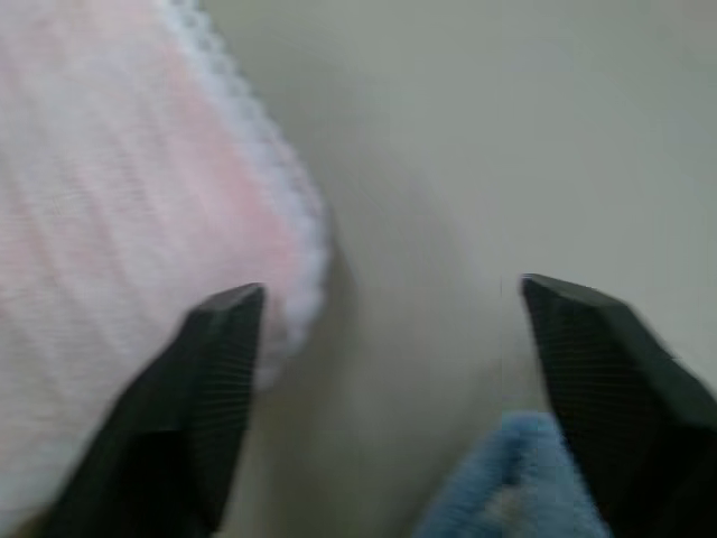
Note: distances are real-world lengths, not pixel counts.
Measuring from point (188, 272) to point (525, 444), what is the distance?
9.3 centimetres

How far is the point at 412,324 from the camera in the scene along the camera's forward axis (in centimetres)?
13.7

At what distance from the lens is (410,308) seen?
0.457ft

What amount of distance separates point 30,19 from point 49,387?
124 mm

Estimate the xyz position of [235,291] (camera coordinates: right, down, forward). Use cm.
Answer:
(-2.4, 0.5, 9.3)

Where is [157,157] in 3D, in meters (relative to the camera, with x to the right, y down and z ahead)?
(-0.059, -0.033, 0.133)

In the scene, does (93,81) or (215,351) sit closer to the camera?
(215,351)

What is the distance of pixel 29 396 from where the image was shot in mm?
98

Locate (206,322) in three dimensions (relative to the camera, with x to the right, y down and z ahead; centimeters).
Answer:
(-2.5, 0.9, 7.5)

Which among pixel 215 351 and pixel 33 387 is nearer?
pixel 215 351

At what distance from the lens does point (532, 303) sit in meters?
0.10

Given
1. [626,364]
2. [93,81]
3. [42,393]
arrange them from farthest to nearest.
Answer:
[93,81], [42,393], [626,364]

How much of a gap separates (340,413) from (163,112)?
10.7cm

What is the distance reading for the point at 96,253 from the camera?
4.57 inches

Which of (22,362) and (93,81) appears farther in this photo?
(93,81)

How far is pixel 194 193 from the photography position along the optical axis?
129 millimetres

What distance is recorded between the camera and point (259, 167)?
0.14 meters

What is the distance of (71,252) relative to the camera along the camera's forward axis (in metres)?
0.11

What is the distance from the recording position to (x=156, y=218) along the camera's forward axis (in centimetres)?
12.4

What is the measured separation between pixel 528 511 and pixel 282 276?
0.264 ft

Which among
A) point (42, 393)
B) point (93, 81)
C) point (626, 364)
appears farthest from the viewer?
point (93, 81)

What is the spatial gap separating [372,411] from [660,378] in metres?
0.07

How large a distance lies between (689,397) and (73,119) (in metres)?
0.16
